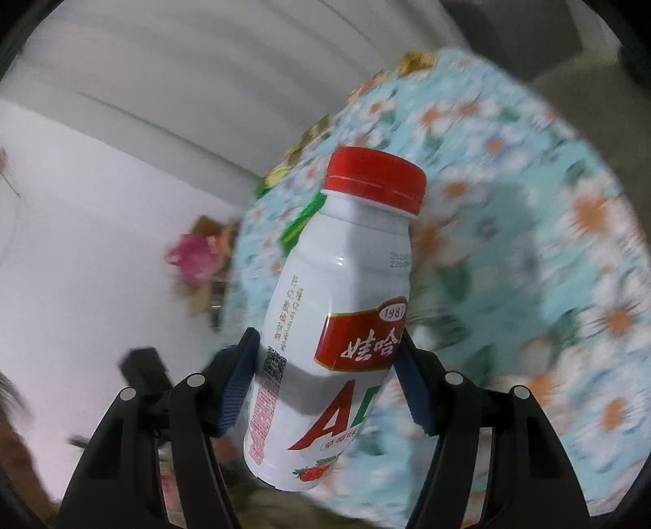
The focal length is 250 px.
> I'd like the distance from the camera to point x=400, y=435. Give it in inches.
approx. 6.0 inches
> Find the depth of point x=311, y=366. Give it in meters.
approx. 0.092 meters
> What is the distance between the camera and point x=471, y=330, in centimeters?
approx. 14.8 centimeters
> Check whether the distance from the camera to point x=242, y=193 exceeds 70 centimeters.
yes
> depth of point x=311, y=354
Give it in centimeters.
approx. 9.2 centimeters
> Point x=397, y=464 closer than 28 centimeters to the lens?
yes
